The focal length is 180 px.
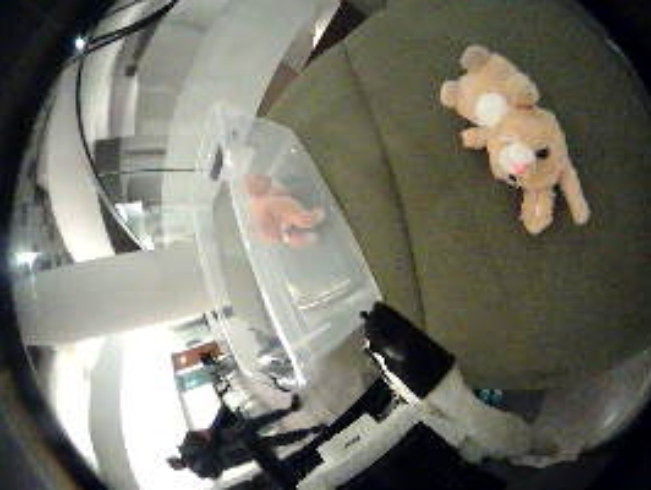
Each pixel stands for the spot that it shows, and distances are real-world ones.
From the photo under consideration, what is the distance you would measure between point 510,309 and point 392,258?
0.577 feet

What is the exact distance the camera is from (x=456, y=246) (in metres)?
0.19

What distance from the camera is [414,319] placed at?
0.801 ft

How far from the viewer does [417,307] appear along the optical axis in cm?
24.0

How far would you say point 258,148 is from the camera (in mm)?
243

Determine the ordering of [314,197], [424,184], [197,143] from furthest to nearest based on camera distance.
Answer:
[197,143] > [314,197] > [424,184]

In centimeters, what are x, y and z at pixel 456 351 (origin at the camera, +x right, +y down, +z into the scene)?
(18.3, 15.4, 19.9)

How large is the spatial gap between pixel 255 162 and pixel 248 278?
29.5cm

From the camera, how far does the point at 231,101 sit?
8.500 ft

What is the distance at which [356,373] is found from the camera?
1.01 m

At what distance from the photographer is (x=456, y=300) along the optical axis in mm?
198

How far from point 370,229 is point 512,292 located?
216 mm

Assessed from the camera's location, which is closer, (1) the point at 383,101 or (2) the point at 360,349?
(1) the point at 383,101

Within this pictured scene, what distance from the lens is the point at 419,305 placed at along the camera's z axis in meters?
0.24

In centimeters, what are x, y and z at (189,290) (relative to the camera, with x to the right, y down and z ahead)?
(-94.3, 30.2, 109.9)

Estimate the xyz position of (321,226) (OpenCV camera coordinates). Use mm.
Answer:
(-5, -25, 251)

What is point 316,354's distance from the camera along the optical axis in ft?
0.48

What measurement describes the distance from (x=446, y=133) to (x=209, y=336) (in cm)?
851.5

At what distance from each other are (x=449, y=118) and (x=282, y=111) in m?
0.43

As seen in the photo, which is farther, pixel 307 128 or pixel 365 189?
pixel 307 128

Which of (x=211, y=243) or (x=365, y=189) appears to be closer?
(x=365, y=189)

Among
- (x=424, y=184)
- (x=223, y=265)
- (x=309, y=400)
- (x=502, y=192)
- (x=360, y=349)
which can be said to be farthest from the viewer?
(x=309, y=400)

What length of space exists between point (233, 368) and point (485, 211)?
623.7 centimetres
